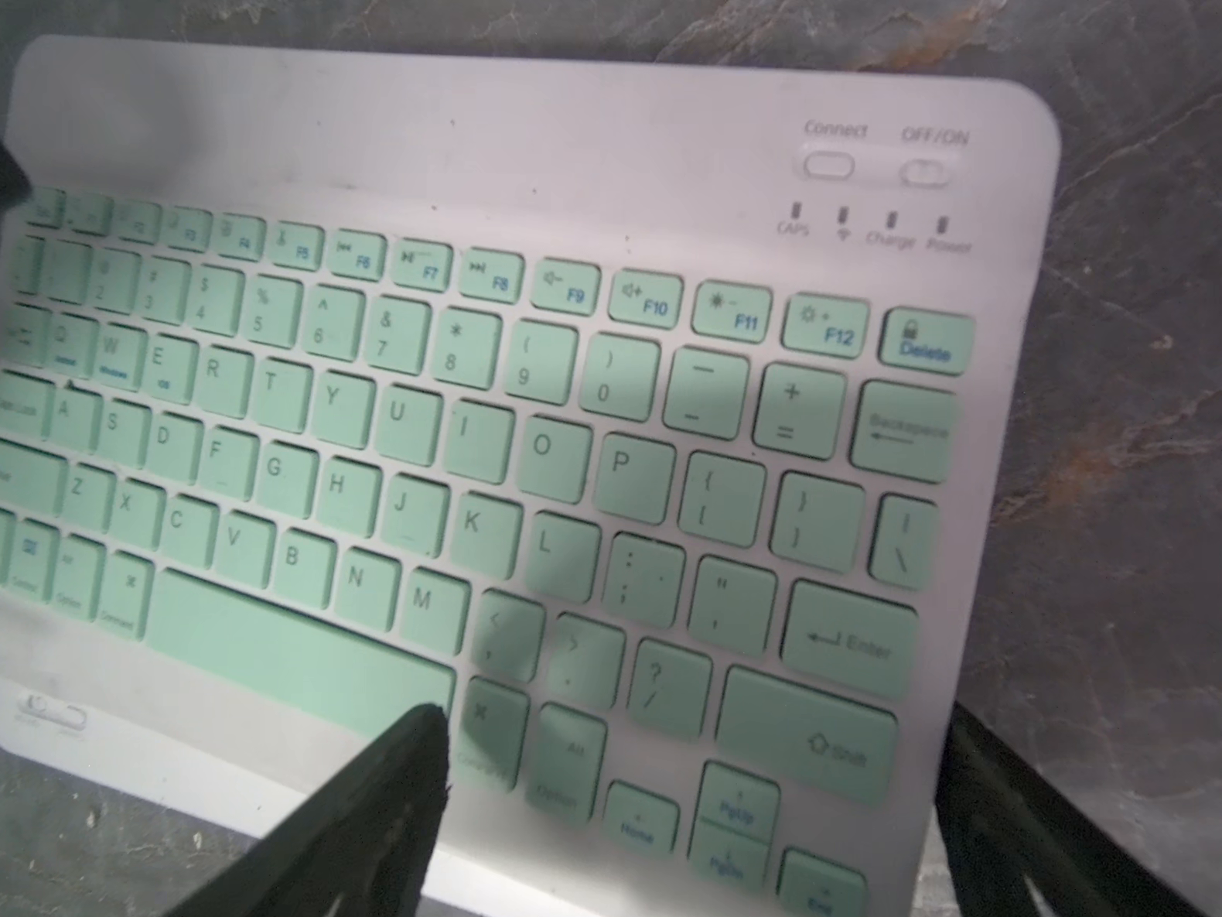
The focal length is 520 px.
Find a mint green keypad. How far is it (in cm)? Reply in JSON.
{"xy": [665, 694], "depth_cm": 10.2}
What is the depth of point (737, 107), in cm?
10.0
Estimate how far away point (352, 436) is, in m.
0.12
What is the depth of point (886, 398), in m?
0.09
